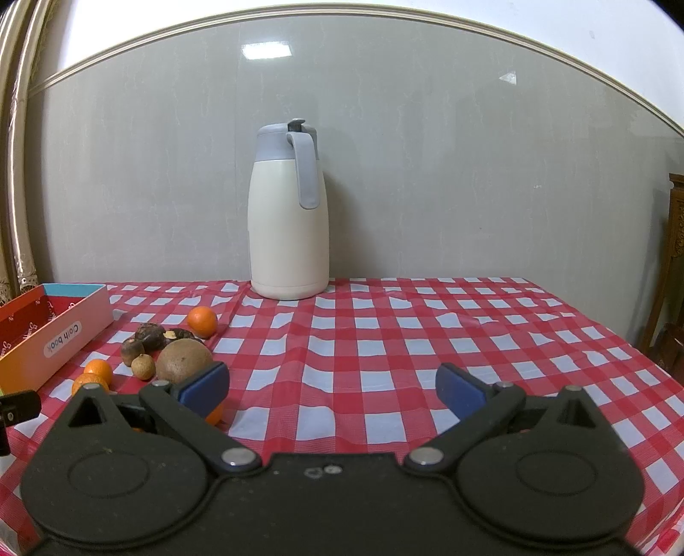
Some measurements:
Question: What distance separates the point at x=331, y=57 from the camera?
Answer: About 47.9 cm.

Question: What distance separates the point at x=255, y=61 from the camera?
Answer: About 47.8 cm.

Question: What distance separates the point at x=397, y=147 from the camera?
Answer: About 53.6 cm.

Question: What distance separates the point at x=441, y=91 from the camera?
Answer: About 49.7 cm.

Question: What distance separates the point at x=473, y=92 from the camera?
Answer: About 49.4 cm.

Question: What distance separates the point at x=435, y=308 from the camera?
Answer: About 45.6 cm.

